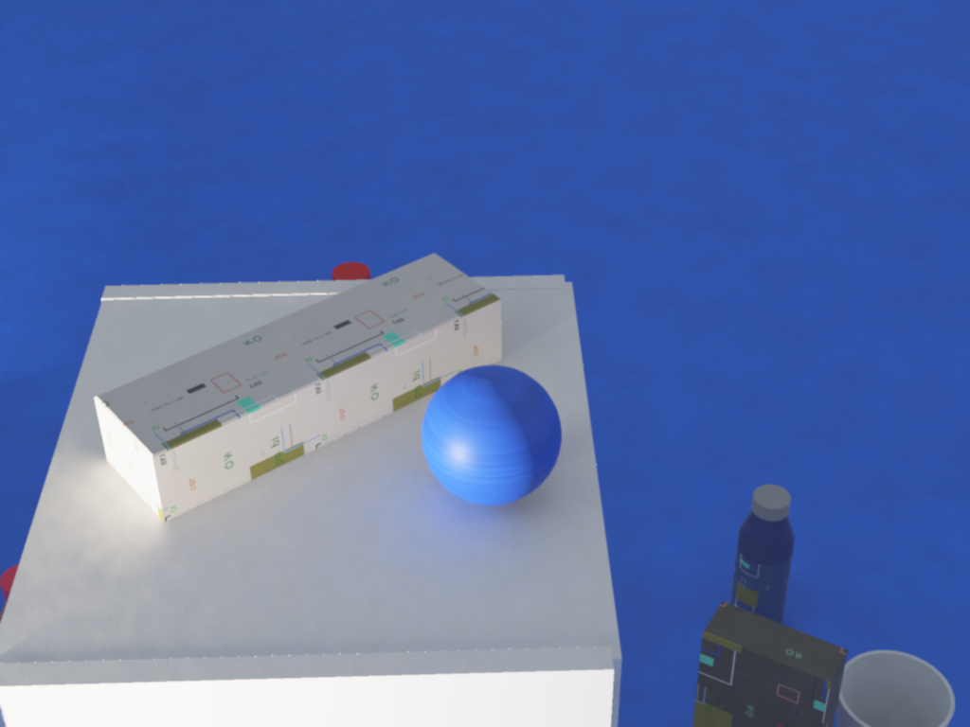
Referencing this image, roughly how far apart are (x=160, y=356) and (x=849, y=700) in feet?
2.189

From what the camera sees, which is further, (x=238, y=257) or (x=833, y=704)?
(x=238, y=257)

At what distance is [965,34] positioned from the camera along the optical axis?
223.5 centimetres

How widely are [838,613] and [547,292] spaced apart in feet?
2.179

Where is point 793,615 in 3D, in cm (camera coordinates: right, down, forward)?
(26.5, 21.7, 129.3)

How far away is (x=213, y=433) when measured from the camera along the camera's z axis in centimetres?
60.5

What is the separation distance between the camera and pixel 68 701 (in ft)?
1.796

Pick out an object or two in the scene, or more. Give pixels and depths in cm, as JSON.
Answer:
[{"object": "box", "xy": [296, 383], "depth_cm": 62.7}]

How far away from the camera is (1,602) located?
131.6 centimetres

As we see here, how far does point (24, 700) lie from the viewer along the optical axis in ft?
1.793

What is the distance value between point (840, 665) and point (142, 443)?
598 mm

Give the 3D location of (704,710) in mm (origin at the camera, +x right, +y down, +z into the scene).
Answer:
(159, 252, 1091)

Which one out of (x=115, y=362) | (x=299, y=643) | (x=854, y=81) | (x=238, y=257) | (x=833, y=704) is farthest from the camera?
(x=854, y=81)

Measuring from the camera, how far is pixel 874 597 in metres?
1.309

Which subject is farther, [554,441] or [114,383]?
[114,383]

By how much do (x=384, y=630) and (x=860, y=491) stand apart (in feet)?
3.095

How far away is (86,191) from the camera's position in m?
1.890

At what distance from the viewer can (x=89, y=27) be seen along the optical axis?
2.289m
